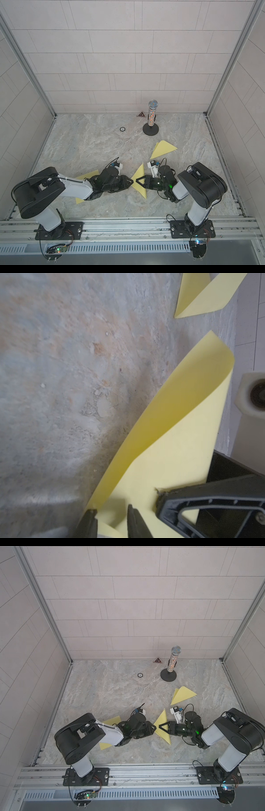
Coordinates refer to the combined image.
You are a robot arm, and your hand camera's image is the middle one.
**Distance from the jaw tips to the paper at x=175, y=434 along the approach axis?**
Roughly 2.4 centimetres ahead of the tips.

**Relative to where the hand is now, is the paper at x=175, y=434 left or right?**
right

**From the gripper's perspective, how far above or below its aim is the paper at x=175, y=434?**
Shift 3.6 centimetres up to line up.

